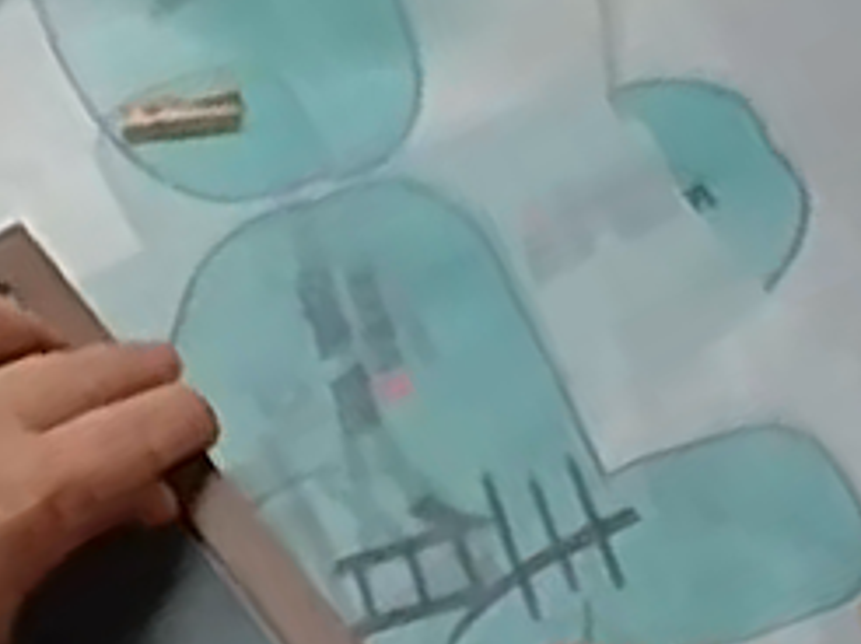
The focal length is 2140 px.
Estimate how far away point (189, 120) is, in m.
0.615
